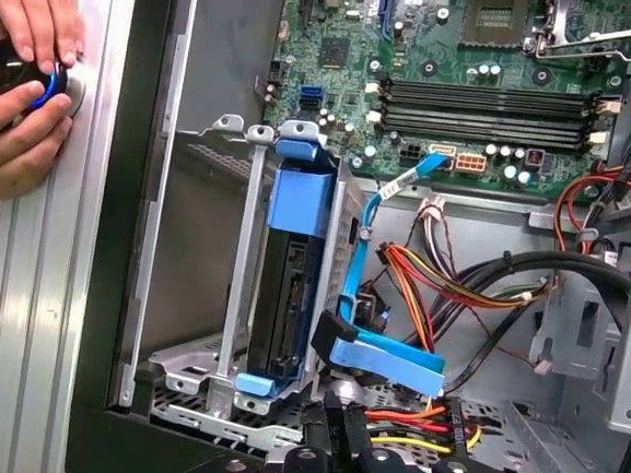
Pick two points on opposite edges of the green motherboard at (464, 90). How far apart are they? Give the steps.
Real size ≈ 23.1 cm
Edges: (270, 71), (603, 104)
Size in pixels = √((603 − 270)² + (104 − 71)²) = 335 px
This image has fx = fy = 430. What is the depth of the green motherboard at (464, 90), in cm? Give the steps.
Depth = focal length × real size ÷ size in pixels = 430 × 23.1 ÷ 335 = 29.7 cm
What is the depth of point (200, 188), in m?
0.28
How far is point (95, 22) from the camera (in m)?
0.41
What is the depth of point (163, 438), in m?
0.19
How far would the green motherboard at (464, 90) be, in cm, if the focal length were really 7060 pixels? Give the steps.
Depth = focal length × real size ÷ size in pixels = 7060 × 23.1 ÷ 335 = 486.8 cm
